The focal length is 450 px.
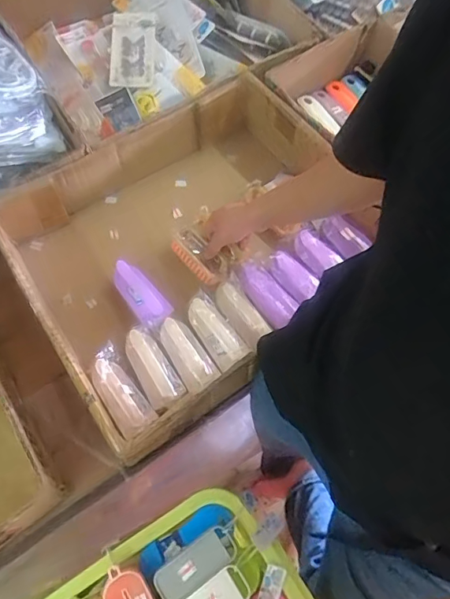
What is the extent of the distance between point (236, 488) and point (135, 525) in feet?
1.081

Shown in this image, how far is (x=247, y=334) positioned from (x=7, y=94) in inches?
23.87

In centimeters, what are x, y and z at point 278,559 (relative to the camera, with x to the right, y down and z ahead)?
(7.7, 37.9, 66.5)

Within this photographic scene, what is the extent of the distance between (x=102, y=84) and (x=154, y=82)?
0.121m

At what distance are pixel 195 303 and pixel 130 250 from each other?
0.357 m

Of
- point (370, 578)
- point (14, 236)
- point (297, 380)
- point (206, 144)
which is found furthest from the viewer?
point (206, 144)

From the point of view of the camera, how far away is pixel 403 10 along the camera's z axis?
982 mm

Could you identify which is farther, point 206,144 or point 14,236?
point 206,144

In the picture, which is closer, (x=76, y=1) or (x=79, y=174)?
(x=79, y=174)

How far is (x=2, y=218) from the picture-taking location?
0.775 m

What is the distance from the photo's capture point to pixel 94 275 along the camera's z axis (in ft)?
3.325

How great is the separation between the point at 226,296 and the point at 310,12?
785 mm

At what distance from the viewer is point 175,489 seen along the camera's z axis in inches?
46.90

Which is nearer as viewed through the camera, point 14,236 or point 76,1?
point 14,236

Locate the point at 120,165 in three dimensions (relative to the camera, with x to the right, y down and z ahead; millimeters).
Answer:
(-210, -269, 886)

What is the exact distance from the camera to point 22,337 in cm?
84.8

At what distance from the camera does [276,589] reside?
645mm

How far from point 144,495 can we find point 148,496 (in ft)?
0.043

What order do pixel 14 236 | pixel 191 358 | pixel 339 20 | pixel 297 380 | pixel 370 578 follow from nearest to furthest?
pixel 297 380 → pixel 370 578 → pixel 191 358 → pixel 14 236 → pixel 339 20

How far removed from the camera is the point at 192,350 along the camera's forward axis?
0.742 m

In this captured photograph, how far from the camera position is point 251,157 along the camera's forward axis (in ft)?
3.303

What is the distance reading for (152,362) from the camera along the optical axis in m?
0.718

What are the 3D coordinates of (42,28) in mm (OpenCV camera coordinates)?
(-428, -634, 1016)
